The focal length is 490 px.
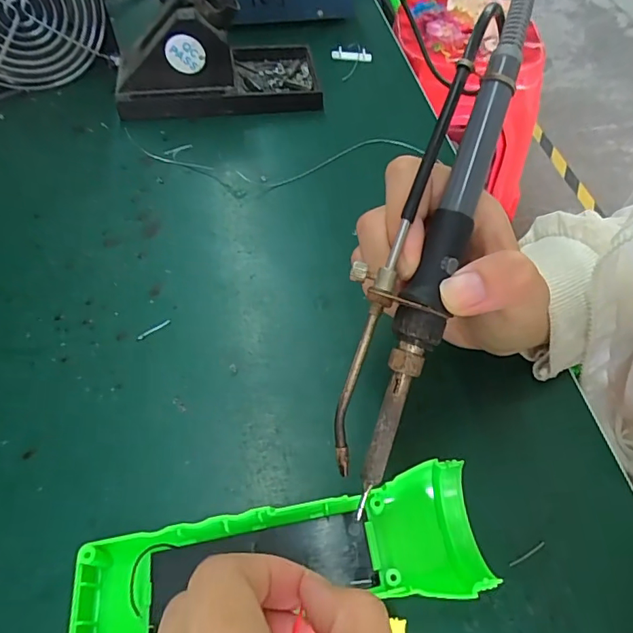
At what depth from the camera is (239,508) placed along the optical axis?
231 mm

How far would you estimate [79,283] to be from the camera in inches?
11.81

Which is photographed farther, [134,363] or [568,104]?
[568,104]

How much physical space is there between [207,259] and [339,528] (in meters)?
0.181

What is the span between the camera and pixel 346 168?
36.4 centimetres

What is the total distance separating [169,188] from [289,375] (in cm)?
17.1

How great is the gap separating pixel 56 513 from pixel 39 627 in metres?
0.043

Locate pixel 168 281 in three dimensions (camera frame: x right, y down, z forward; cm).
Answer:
(-8.9, -2.1, 30.2)

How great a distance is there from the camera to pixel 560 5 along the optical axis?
2107mm

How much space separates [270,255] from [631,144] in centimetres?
169.4

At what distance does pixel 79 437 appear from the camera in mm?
250

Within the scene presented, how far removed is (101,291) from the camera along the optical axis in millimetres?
297

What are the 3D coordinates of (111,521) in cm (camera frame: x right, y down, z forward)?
(-9.1, 9.2, 22.9)

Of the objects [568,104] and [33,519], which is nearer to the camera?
[33,519]

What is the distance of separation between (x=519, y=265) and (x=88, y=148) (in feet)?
1.078

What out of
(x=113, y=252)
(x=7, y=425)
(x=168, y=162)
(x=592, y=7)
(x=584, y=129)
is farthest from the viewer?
(x=592, y=7)

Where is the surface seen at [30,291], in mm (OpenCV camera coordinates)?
(-166, -15, 296)

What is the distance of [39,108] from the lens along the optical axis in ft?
1.299

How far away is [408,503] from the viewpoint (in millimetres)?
215

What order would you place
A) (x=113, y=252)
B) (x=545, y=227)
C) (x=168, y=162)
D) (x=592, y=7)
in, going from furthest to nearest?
(x=592, y=7)
(x=168, y=162)
(x=113, y=252)
(x=545, y=227)

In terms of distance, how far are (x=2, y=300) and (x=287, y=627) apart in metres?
0.240

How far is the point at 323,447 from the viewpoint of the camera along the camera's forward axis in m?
0.243
